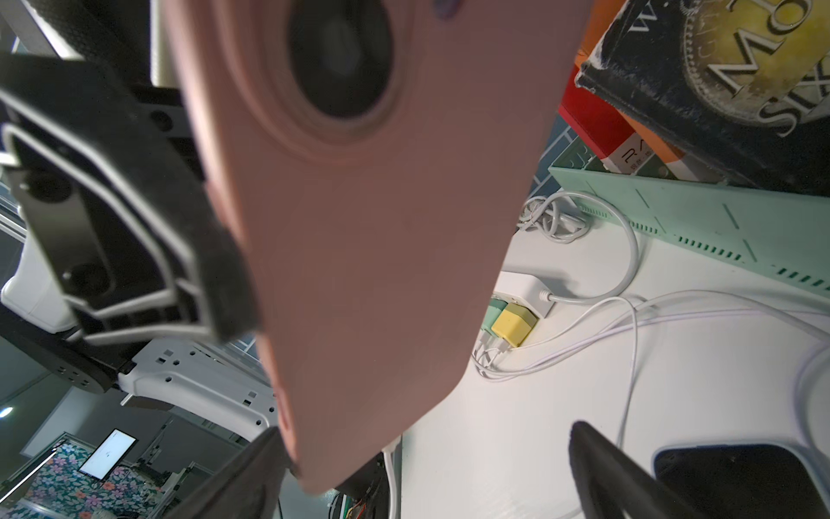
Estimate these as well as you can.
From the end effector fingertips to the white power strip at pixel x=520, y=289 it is 29.2 cm.
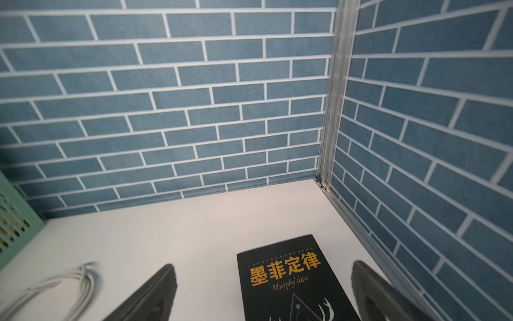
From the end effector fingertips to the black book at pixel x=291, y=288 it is 22.6 cm.
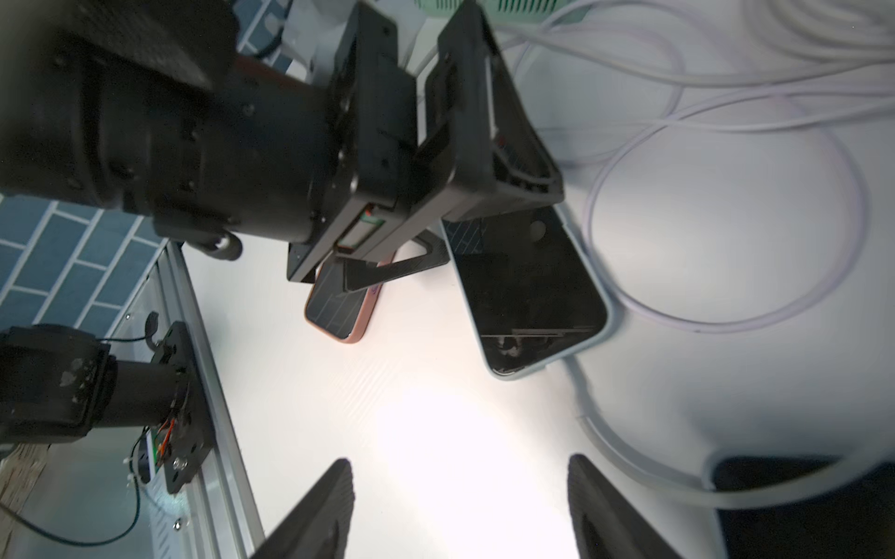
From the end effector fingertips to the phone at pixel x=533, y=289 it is 10.6 cm.
